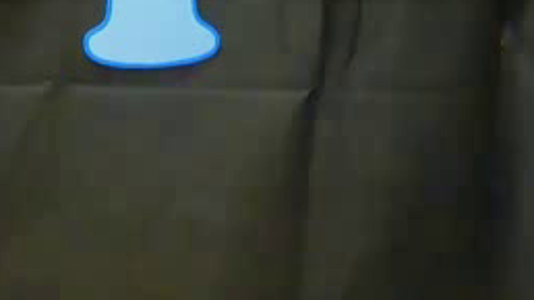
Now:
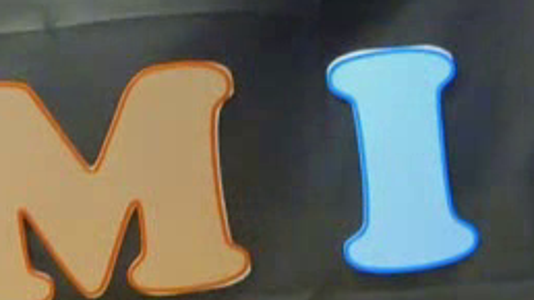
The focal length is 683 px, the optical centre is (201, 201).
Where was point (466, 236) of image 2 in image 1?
[208, 39]
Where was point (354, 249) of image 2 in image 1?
[94, 41]
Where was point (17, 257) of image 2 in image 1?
out of view
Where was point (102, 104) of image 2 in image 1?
out of view
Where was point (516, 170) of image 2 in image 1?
out of view
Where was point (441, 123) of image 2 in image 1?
out of view
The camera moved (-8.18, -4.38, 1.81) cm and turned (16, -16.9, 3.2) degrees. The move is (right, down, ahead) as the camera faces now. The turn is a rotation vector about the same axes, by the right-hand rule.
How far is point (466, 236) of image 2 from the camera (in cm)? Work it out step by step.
In image 1: (208, 39)
Lens distortion: too large to triangulate
Depth ≈ 75.2 cm
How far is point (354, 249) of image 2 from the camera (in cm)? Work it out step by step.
In image 1: (94, 41)
Lens distortion: too large to triangulate
Depth ≈ 76.8 cm
